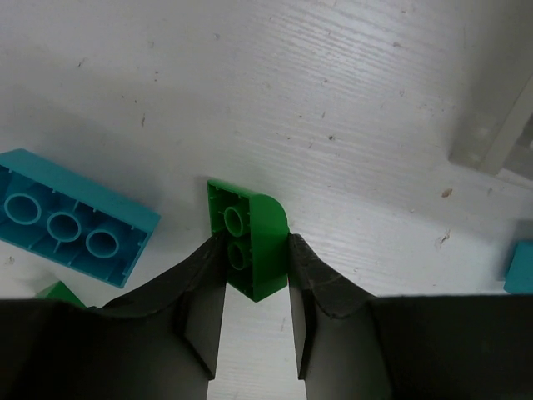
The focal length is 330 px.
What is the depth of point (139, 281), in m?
0.17
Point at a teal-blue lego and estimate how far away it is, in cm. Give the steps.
Position in the image: (60, 216)
Opposite edges: (46, 257), (84, 177)
Size in pixels = sqrt((84 - 46)^2 + (257 - 177)^2) = 89 px
Actual size: about 3.6 cm
Depth = focal length * actual size / size in pixels = 330 * 3.6 / 89 = 13.3 cm
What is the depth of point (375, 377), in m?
0.03
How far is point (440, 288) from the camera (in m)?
0.19
